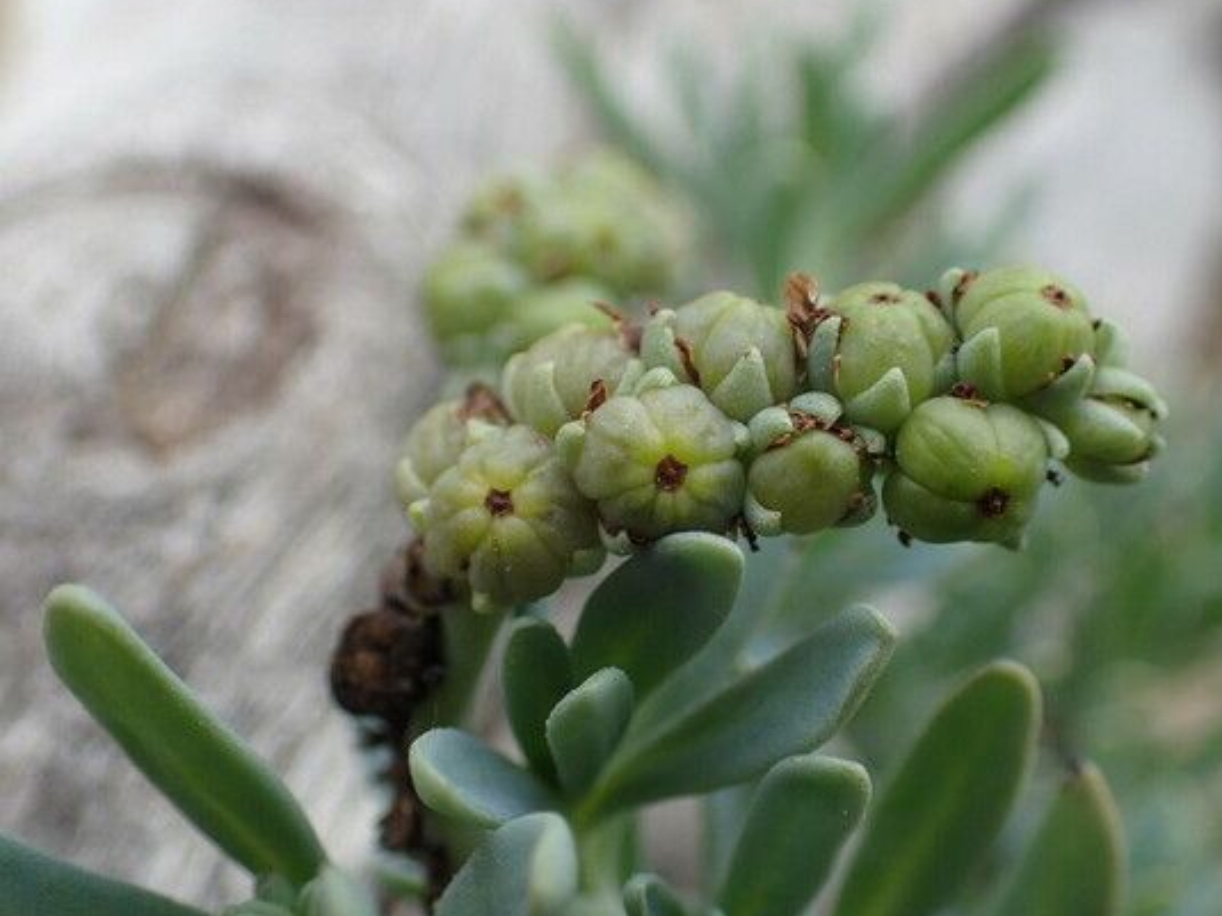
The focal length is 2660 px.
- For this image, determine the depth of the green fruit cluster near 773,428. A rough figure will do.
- 3 inches
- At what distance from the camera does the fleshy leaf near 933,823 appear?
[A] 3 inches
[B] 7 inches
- [A] 3 inches
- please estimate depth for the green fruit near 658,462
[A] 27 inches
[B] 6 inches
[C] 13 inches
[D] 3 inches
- [D] 3 inches
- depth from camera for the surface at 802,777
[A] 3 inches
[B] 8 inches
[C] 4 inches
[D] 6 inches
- [A] 3 inches
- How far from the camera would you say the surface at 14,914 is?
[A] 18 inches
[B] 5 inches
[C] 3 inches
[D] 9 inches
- [C] 3 inches
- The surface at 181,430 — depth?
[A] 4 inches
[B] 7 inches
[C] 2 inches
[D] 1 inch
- [A] 4 inches
